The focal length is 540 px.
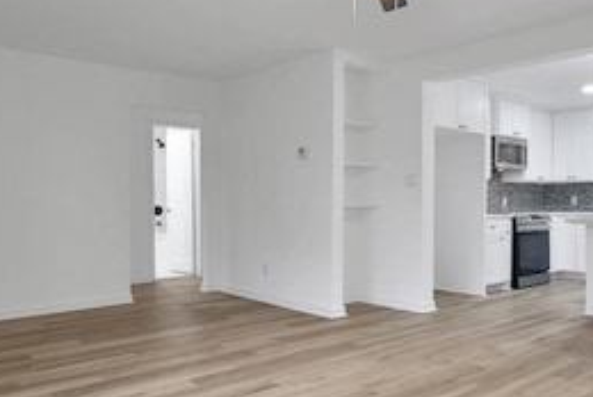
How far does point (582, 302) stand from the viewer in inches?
218

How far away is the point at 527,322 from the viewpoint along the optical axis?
4593 millimetres

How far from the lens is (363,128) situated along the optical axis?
5.77 metres

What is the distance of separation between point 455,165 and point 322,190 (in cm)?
209

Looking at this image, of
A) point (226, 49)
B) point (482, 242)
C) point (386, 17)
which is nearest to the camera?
point (386, 17)

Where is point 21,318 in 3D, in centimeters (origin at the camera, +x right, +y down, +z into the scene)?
(-244, 110, 522)

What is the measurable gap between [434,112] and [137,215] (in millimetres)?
4134

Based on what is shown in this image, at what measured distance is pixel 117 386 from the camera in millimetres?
3247

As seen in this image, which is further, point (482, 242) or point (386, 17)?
point (482, 242)

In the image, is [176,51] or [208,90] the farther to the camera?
[208,90]

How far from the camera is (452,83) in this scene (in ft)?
18.7

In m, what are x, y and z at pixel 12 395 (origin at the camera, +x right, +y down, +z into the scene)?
(-1.53, 1.09, 3.15)

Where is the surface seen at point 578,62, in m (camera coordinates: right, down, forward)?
(2.84, -1.35, 5.18)

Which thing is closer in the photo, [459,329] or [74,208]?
[459,329]

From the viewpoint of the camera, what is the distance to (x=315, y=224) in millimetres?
5135

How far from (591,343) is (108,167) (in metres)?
4.76

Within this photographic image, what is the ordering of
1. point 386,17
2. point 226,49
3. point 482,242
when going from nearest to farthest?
point 386,17 < point 226,49 < point 482,242

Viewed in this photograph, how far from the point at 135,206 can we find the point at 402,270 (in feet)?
12.4

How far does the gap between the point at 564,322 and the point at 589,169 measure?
12.1 ft

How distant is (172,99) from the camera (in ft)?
20.4

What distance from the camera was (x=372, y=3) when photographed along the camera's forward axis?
3730 millimetres

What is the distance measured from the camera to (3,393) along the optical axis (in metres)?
3.20

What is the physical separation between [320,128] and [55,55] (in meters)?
2.62
